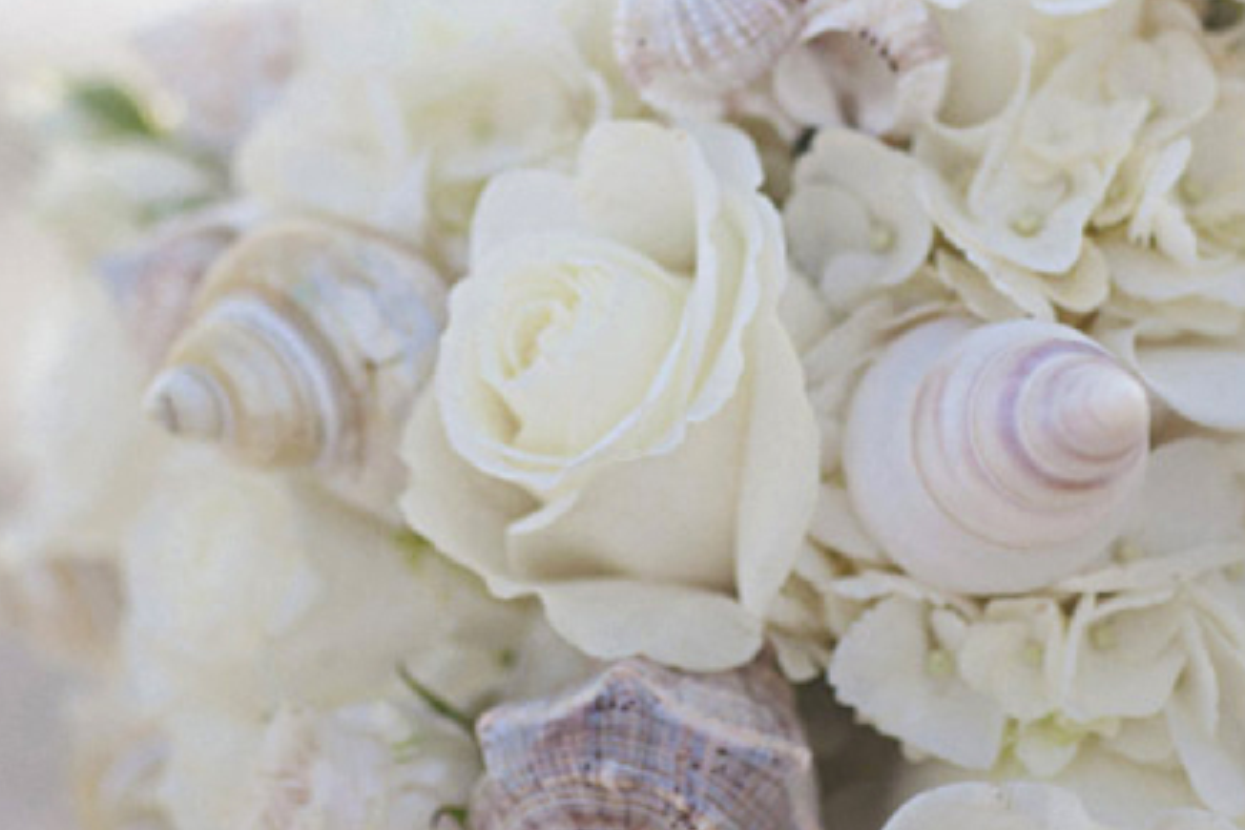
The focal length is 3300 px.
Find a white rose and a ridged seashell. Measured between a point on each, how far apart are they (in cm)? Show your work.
White rose: pixel (622, 399), depth ≈ 31.3 cm
Ridged seashell: pixel (639, 802), depth ≈ 30.7 cm
Gap in the image plane ≈ 3.7 cm
Depth gap = 31.3 − 30.7 = 0.6 cm
Distance = √(gap in the image plane² + depth gap²) = √(3.7² + 0.6²) = 3.7 cm
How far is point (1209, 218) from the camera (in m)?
0.329
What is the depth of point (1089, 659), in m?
0.314
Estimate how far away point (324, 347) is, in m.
0.338
